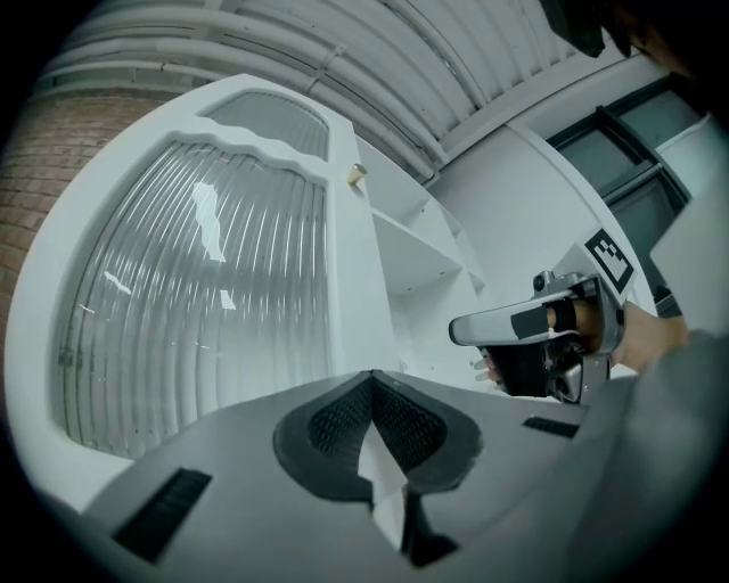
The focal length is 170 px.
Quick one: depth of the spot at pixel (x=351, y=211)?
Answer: 17.2 centimetres
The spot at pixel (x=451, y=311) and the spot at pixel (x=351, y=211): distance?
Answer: 42.9 centimetres
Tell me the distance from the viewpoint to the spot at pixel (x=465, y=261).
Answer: 70.5 centimetres
